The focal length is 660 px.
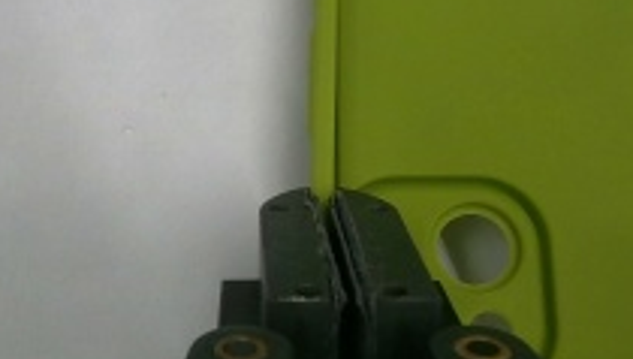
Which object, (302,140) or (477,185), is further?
(302,140)

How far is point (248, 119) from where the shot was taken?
5.02 inches

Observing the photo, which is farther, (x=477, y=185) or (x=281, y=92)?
(x=281, y=92)

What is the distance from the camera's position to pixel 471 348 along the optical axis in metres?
0.070

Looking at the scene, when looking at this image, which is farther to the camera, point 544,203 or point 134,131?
point 134,131

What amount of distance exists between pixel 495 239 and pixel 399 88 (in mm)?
28

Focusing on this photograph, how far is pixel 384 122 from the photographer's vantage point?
10.4 centimetres

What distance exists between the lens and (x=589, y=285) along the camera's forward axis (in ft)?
0.317

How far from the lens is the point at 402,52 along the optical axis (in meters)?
0.109

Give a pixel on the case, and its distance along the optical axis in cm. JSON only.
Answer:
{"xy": [535, 70], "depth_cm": 10.8}

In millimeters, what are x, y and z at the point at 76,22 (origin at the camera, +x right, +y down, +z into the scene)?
(-46, -30, 123)

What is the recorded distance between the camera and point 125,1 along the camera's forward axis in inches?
4.98

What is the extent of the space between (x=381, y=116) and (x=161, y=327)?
54 mm

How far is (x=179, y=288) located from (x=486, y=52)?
6.7cm

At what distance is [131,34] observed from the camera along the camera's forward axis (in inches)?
4.93

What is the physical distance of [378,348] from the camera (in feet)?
0.238

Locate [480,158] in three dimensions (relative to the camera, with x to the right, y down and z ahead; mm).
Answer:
(25, -3, 102)

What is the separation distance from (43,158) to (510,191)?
0.265 ft
